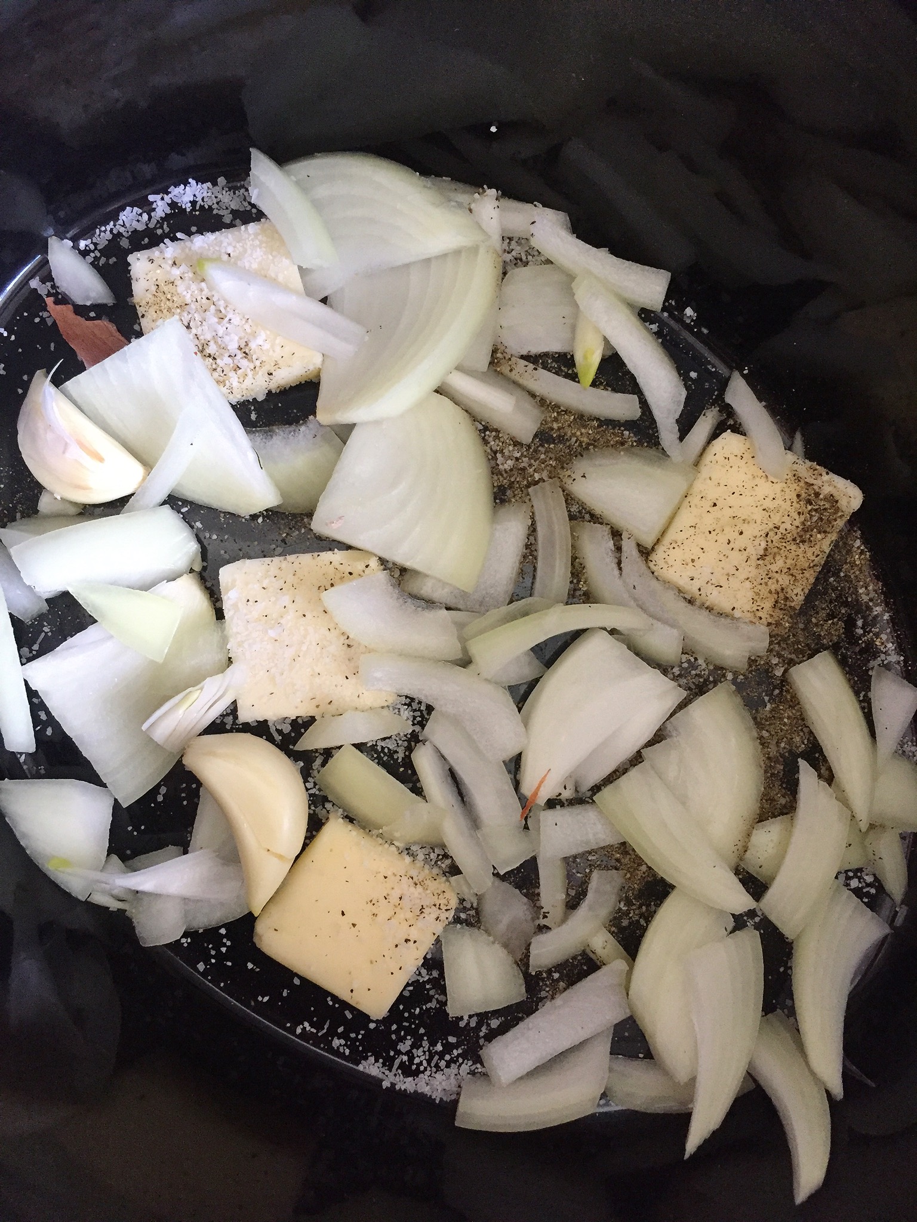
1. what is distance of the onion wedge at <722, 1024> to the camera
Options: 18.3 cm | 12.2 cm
18.3 cm
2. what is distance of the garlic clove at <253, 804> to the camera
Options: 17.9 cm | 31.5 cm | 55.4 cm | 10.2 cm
17.9 cm
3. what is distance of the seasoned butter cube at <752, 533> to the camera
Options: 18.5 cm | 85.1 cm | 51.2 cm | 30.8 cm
18.5 cm
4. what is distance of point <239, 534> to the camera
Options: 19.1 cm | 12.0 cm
19.1 cm
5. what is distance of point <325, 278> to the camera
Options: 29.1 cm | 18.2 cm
18.2 cm
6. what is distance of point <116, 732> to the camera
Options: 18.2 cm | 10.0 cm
18.2 cm
